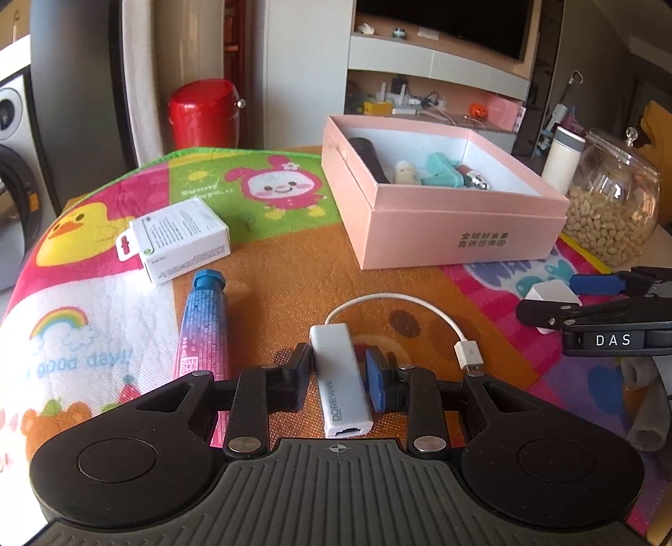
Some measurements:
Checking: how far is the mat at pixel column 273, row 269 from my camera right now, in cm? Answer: ~22.6 cm
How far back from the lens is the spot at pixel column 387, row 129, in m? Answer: ~0.349 m
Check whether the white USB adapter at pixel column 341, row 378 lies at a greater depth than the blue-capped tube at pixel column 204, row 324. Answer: No
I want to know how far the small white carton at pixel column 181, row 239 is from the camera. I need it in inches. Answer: ~8.1 in
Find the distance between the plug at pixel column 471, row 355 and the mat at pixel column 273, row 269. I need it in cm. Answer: ~14.7 cm
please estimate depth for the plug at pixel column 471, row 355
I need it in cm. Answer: ~16.9 cm
